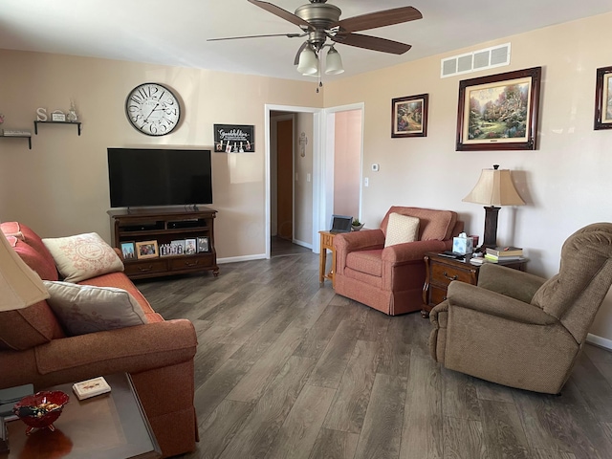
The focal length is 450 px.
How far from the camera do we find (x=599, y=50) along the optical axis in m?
3.32

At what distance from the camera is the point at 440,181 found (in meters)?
4.64

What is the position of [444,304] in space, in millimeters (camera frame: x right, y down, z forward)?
(877, 476, 2850)

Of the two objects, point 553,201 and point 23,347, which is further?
point 553,201

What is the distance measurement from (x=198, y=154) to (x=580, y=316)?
4.09m

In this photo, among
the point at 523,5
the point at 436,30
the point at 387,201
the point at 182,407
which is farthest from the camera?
the point at 387,201

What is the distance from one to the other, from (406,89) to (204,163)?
2438 millimetres

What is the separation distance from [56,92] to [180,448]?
410cm

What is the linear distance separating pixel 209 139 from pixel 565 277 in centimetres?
426

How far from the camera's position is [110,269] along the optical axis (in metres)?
3.55

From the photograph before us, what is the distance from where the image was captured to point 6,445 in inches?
49.8

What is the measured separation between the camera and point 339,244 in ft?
14.5

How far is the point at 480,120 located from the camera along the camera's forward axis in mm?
4164

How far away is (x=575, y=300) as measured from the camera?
96.9 inches

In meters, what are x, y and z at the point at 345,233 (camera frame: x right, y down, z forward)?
(0.40, 0.04, 4.53)

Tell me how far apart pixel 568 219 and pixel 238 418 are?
9.59 feet

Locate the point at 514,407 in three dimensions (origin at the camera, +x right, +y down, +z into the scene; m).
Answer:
(1.18, 1.01, 2.53)

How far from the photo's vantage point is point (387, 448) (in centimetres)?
217

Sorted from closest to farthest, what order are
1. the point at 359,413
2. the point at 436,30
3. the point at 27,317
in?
the point at 27,317 < the point at 359,413 < the point at 436,30

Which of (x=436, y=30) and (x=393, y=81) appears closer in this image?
(x=436, y=30)

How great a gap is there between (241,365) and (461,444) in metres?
1.45

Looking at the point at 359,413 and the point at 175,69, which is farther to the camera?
the point at 175,69

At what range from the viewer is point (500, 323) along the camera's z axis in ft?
8.63
